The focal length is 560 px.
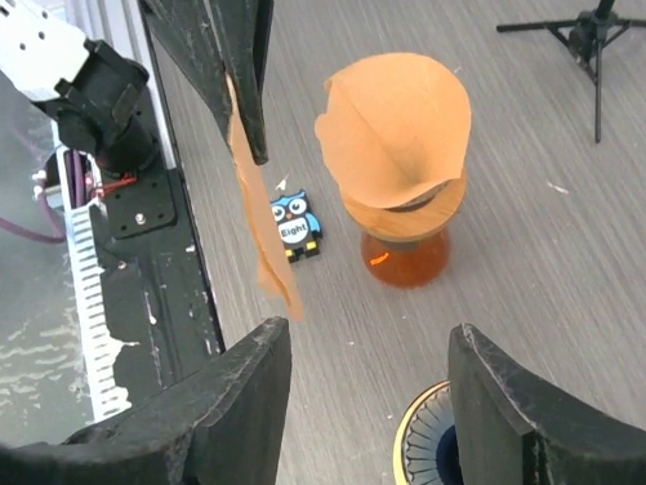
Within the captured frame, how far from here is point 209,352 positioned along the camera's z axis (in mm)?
549

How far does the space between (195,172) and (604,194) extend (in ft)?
1.449

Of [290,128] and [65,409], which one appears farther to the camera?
[290,128]

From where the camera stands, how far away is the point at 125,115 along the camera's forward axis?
54.9cm

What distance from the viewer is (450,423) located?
0.402 metres

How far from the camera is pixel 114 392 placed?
0.542 meters

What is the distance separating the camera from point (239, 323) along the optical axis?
1.829 ft

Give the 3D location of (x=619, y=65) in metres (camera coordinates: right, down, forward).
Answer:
(0.344, -0.206, 0.621)

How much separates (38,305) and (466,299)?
16.98 inches

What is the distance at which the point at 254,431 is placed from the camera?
0.337 ft

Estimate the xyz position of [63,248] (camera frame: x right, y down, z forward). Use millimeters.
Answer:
(-271, 7, 617)

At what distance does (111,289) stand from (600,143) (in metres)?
0.538

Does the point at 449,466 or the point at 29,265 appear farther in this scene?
the point at 29,265

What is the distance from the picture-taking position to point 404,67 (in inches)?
15.09

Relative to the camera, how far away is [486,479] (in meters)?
0.091

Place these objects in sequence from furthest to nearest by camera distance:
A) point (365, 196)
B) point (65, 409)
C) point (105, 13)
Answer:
point (105, 13)
point (65, 409)
point (365, 196)

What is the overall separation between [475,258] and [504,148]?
13.5 centimetres

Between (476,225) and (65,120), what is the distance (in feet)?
1.322

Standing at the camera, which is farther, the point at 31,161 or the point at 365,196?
the point at 31,161

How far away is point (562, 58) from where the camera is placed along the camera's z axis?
63.5 cm

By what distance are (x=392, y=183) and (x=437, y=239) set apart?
14.3 cm

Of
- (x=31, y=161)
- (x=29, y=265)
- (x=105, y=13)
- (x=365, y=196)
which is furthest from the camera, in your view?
(x=105, y=13)

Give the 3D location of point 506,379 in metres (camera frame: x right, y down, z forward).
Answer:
(0.033, 0.025, 0.097)
